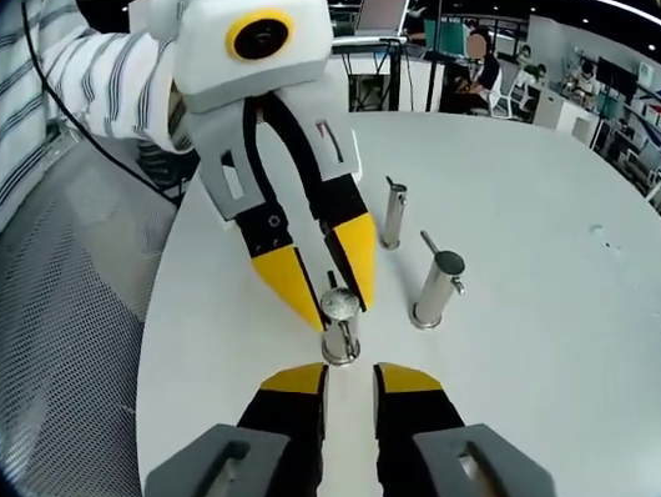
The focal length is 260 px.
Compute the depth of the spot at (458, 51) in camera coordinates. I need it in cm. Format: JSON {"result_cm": 123.7}
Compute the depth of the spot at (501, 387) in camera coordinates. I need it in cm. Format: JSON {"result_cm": 14.3}
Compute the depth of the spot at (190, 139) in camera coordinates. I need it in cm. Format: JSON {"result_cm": 11.4}
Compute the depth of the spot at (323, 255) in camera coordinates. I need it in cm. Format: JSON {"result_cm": 24.1}
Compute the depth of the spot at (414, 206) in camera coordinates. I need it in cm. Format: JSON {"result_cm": 28.8}
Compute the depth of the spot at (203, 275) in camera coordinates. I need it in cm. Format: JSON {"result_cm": 23.0}
